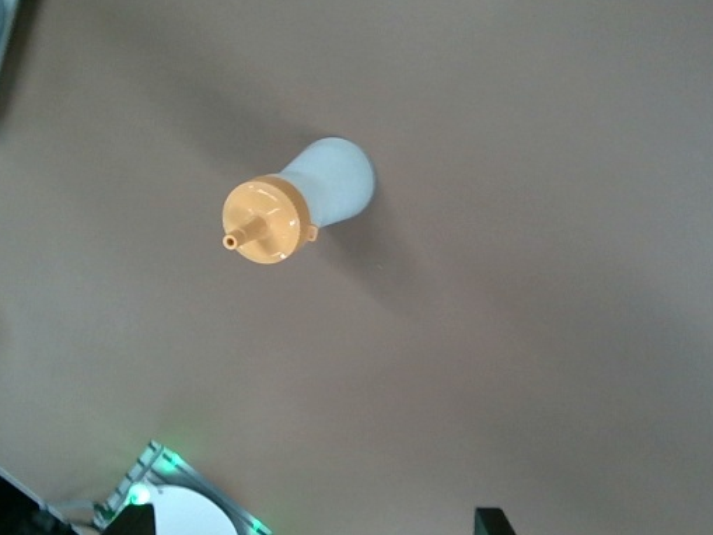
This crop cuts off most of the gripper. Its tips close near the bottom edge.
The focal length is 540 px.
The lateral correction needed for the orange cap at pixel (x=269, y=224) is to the left.
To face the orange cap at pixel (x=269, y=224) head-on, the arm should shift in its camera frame up.
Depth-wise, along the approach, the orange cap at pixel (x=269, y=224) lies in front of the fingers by 184 millimeters.
